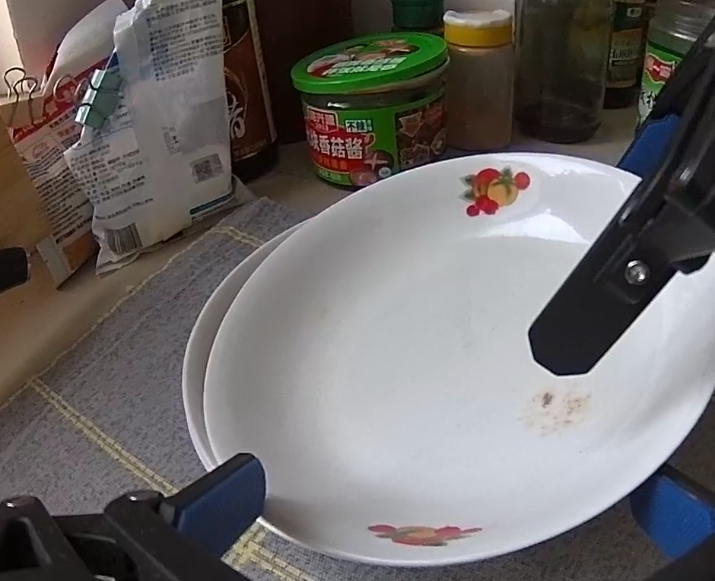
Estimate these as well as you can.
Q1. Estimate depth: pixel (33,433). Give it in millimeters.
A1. 234 millimeters

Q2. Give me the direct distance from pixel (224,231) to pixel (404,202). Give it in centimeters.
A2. 13.6 centimeters

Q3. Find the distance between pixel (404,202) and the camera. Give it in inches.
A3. 9.4 inches

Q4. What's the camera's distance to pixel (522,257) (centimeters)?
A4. 21.5 centimeters

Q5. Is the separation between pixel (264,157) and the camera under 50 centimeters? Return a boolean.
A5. True

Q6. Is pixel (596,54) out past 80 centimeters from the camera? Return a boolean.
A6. False

